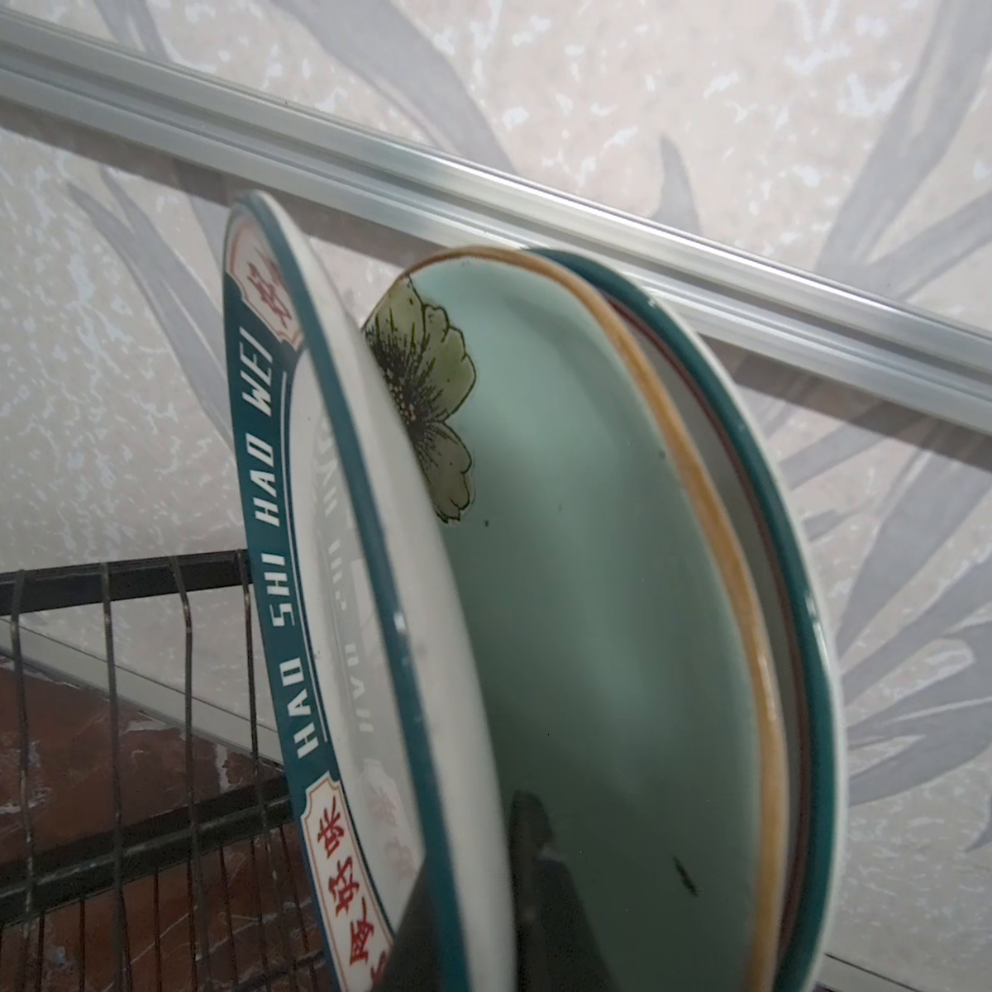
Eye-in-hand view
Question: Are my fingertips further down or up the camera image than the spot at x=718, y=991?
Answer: In the camera image, the fingertips appear further up.

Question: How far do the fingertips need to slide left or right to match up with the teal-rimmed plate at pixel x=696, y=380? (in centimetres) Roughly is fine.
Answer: Should be 3 centimeters to the right.

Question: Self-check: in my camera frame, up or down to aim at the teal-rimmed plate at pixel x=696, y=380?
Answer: The gripper should go up.

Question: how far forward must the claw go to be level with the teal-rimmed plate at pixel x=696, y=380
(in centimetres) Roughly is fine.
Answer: I'd say 3 centimeters.

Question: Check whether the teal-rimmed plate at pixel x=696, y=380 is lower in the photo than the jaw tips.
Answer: No.

